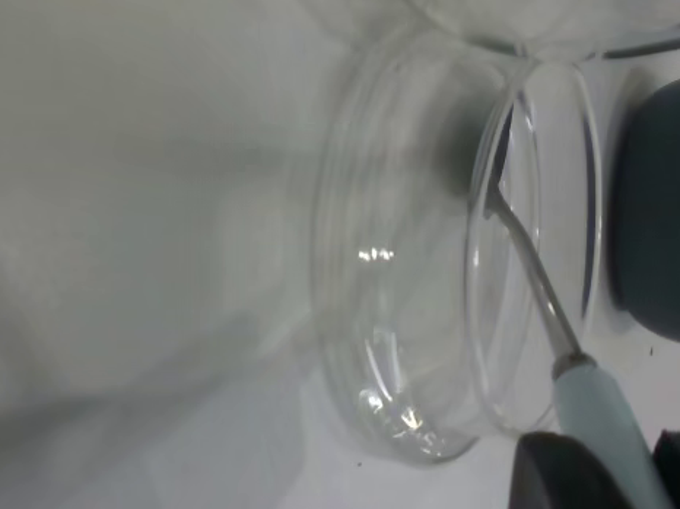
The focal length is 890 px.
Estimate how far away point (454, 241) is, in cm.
20.5
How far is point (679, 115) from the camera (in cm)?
29.8
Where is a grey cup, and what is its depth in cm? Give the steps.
Position in the image: (673, 215)
Edges: (664, 86), (664, 336)
Size in the image = 336 - 86 = 250 px
Actual size ~ 8.8 cm
Distance from the camera = focal length * actual size / size in the image = 890 * 8.8 / 250 = 31.3 cm
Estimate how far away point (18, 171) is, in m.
0.107
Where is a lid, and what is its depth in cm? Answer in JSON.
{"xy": [403, 301], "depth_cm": 18.8}
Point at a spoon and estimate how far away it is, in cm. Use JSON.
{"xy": [593, 404], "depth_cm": 12.7}
